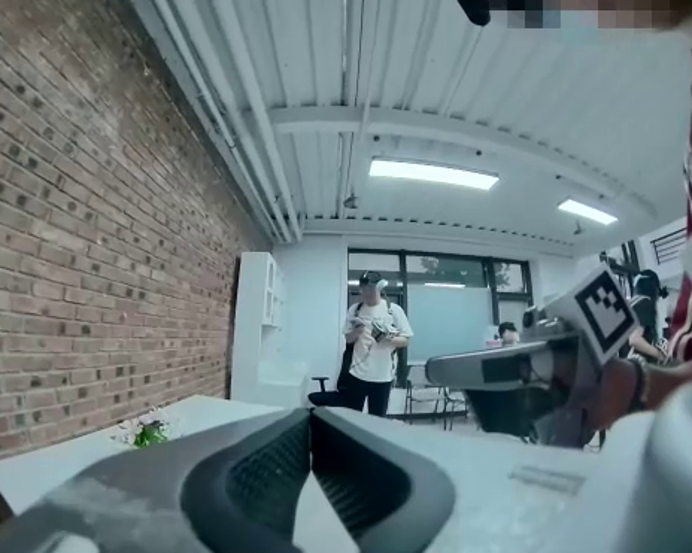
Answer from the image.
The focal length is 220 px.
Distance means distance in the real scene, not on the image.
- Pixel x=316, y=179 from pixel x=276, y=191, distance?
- Somewhere around 54 cm.
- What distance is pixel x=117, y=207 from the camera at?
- 60 cm or so.
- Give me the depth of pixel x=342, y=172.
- Looks like 233 cm.
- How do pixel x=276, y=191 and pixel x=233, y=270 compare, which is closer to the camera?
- Should be pixel x=233, y=270.
